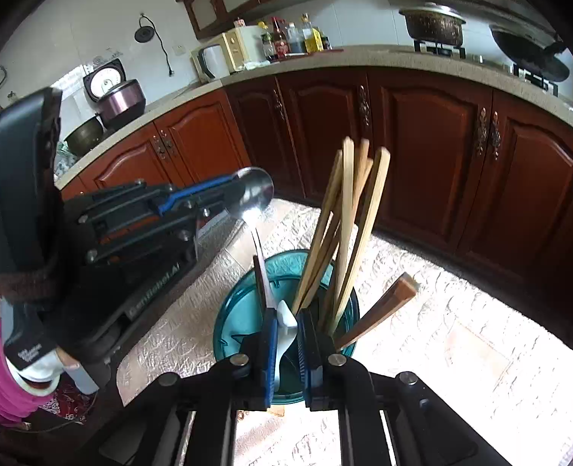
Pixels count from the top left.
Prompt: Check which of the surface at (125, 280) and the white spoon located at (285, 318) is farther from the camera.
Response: Looks like the white spoon located at (285, 318).

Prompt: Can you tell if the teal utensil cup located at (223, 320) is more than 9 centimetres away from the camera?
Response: Yes.

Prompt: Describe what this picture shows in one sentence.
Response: A black robotic gripper is positioned over a teal container of wooden and metal utensils on a pale patterned cloth, in a kitchen with dark reddish-brown cabinets and pots on the counter.

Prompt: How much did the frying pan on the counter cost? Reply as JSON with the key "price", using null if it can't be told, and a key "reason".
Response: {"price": null, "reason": "The photo doesn't show what the pan cost."}

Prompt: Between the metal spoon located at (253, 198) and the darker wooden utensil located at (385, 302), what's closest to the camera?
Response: The darker wooden utensil is the nearer one.

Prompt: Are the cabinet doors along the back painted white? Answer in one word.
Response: No

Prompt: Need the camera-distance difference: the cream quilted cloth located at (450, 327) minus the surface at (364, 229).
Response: By about 7.2 centimetres.

